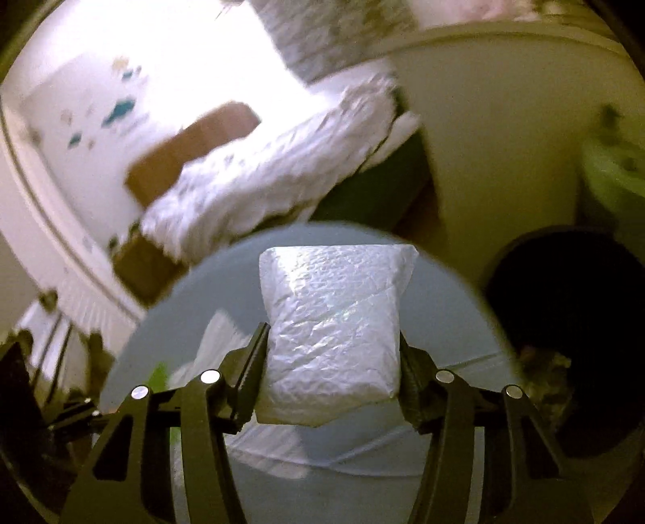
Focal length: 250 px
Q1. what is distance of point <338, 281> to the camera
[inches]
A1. 4.4 in, roughly.

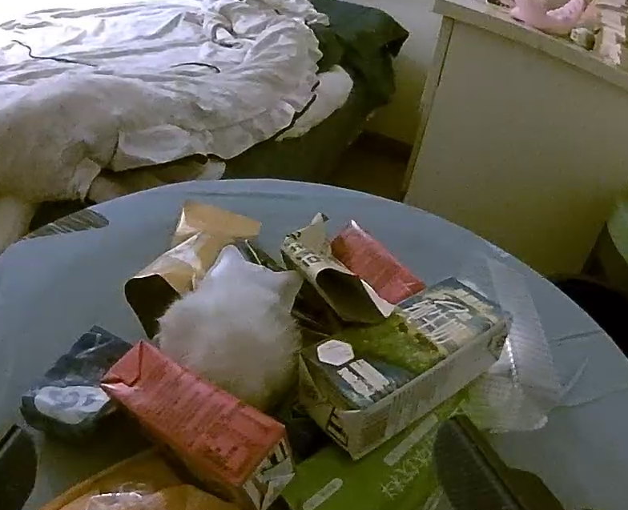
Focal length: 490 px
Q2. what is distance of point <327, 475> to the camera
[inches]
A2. 8.7 in, roughly.

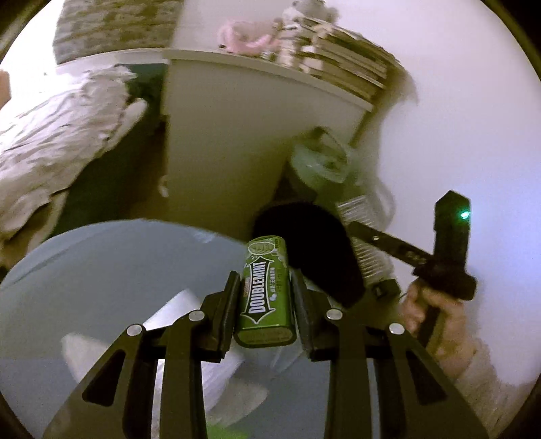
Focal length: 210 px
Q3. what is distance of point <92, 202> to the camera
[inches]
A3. 18.0 in, roughly.

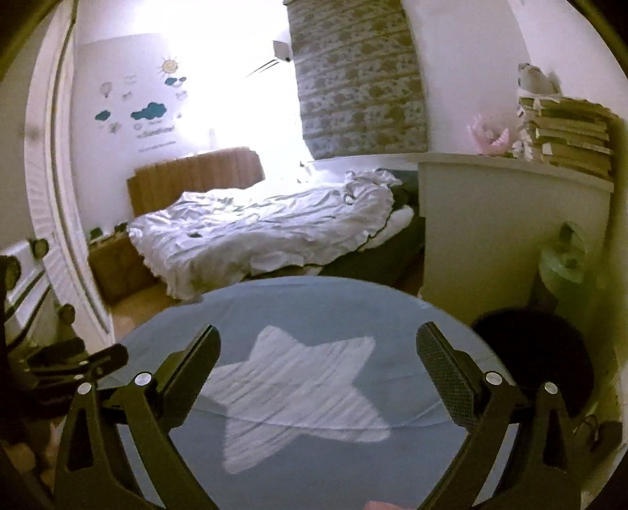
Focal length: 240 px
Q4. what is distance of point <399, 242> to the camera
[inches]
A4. 44.1 in, roughly.

